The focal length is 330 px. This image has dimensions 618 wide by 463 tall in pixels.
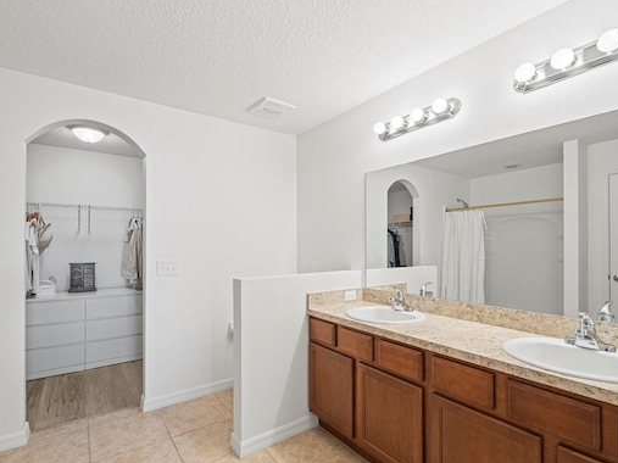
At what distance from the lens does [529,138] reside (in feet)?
5.96

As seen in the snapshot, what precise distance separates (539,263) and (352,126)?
1719 millimetres

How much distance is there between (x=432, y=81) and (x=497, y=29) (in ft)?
1.44

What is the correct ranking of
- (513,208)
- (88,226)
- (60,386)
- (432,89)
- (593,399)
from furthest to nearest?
(88,226)
(60,386)
(432,89)
(513,208)
(593,399)

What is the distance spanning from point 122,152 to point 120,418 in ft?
9.78

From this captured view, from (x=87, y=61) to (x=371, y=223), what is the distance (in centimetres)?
221

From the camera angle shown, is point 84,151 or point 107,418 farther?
point 84,151

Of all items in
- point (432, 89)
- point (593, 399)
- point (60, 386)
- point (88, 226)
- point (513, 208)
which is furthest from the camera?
point (88, 226)

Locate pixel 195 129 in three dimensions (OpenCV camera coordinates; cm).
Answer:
(-99, -87, 285)

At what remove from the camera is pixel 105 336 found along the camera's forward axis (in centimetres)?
337

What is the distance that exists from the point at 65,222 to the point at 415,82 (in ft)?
12.7

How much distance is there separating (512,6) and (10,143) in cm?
298

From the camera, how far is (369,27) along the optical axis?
184 cm

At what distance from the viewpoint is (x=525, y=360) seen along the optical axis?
4.23ft

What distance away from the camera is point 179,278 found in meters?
2.71

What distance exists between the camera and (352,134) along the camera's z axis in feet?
9.36

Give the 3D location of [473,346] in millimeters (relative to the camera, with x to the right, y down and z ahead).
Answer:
(722, 514, 1470)

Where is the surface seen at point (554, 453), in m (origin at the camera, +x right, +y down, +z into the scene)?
(0.85, 0.77, 1.14)

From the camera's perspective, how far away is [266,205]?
3271 millimetres

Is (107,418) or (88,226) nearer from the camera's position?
(107,418)

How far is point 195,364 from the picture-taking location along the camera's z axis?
274 centimetres

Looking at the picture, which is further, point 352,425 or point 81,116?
point 81,116

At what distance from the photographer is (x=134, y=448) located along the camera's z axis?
1.99 m
